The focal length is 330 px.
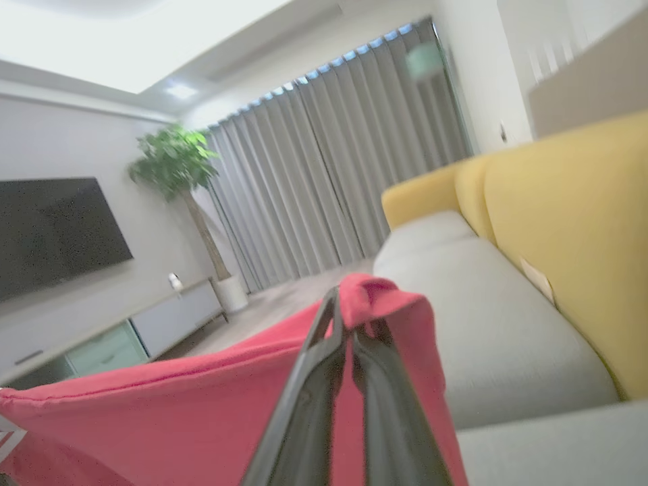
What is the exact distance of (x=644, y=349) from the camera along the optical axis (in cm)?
43.5

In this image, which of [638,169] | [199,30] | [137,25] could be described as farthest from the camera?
[199,30]

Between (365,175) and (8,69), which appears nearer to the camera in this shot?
(8,69)

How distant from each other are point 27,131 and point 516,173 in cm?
316.0

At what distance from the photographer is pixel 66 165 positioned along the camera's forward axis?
2688mm

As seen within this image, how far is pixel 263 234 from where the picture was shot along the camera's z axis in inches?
167.24

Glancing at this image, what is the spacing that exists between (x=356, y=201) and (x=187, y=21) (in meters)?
2.193

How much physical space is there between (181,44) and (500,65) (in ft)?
7.725

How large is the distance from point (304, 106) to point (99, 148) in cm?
201.7

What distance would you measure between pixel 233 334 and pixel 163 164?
1763mm

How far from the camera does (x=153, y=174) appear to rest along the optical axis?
10.906 feet

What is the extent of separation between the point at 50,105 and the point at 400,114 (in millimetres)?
3079

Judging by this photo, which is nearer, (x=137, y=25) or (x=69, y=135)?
(x=137, y=25)

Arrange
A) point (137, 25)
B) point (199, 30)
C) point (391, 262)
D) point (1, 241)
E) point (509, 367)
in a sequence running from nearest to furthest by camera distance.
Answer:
point (509, 367) → point (391, 262) → point (1, 241) → point (137, 25) → point (199, 30)

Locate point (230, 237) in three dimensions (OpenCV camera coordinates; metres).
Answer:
(-1.198, -0.059, 4.382)

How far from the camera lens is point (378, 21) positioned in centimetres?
342.4

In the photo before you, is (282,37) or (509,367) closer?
(509,367)

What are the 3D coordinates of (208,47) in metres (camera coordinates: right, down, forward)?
(-0.929, -1.572, 2.836)

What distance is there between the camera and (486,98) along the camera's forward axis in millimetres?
2199

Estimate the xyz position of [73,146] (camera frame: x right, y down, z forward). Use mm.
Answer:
(-2009, -771, 2812)

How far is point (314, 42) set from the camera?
3616 millimetres

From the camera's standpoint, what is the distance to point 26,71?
8.131ft

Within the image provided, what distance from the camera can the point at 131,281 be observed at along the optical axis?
9.451 ft
